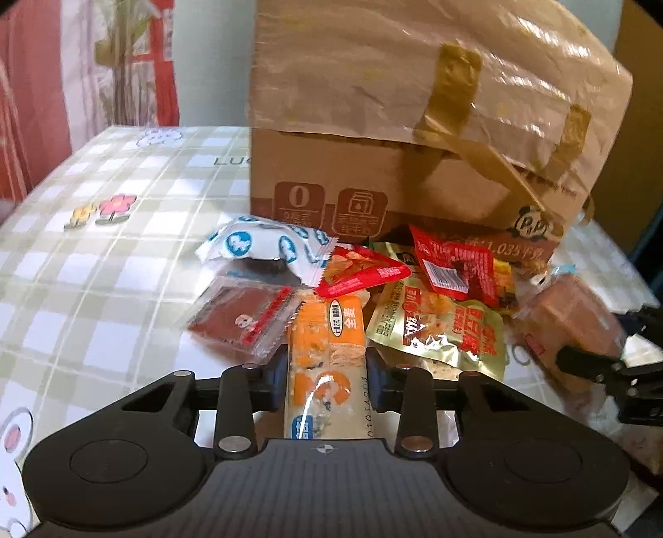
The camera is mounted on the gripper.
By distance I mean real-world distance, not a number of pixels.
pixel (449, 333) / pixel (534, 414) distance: 9.8 cm.
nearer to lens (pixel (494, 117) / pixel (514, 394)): Pixel (514, 394).
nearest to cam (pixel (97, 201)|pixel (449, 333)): Pixel (449, 333).
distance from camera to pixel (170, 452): 5.2 cm.
